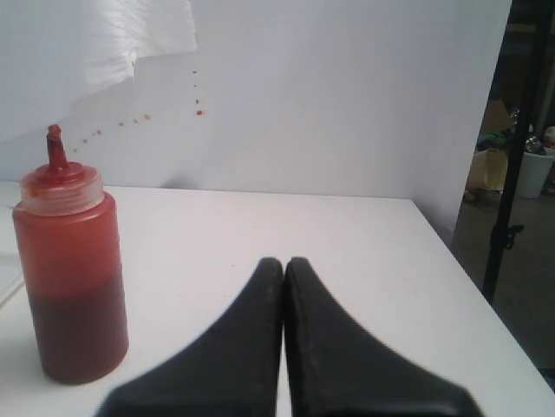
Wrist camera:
Is it the point at (453, 176) or the point at (275, 43) that's farther from the camera? Tell me briefly.
Looks like the point at (453, 176).
What is the depth value of the point at (336, 95)? Tell me briefly.
Estimated at 26.5 inches.
What's the distance to the point at (153, 58) from the camera position? Tell me briefly.
It's roughly 25.5 inches from the lens.
does the point at (140, 22) sit further than 50 inches away from the lens
(Y/N)
N.
Please compute the straight-line distance between the point at (453, 176) and the point at (153, 58). Tell me briefly.
20.8 inches or so.
What is the distance between the camera and the point at (36, 228)? Tell me briefly.
About 12.2 inches from the camera.
